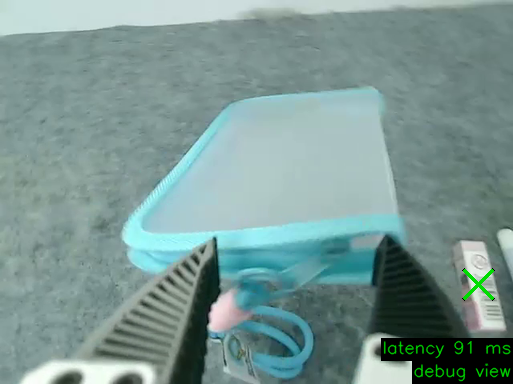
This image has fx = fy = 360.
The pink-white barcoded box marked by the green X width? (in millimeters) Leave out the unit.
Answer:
23
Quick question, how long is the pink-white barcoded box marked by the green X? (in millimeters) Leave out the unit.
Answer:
57
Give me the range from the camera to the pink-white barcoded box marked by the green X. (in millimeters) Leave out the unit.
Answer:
233
